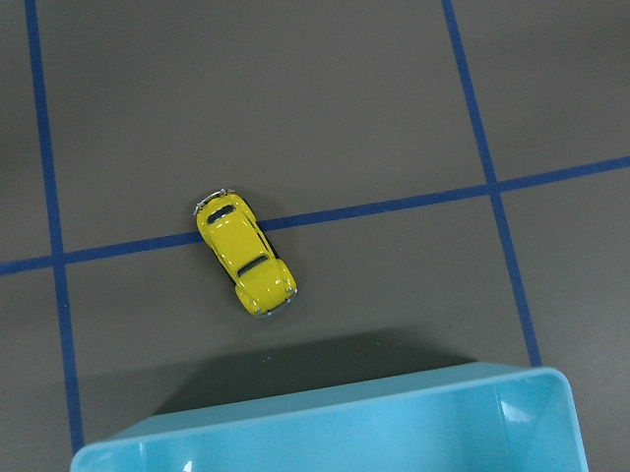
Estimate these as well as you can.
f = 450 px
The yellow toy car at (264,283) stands 33 mm high.
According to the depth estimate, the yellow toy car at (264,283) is 374 mm from the camera.
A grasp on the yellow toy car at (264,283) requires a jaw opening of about 42 mm.
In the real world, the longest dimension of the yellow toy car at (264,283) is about 119 mm.
